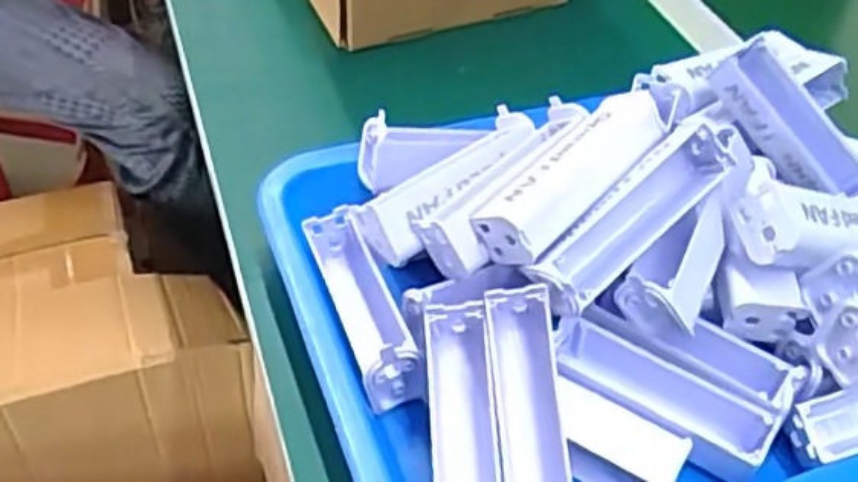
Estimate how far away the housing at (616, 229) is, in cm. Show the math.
Endpoints: (550, 294), (735, 127)
True size ≈ 11.0 cm
Apparent size = √((735 - 550)² + (294 - 127)²) = 249 px
Focal length ≈ 880 px
Distance = focal length × true size / apparent size = 880 × 11.0 / 249 = 38.9 cm
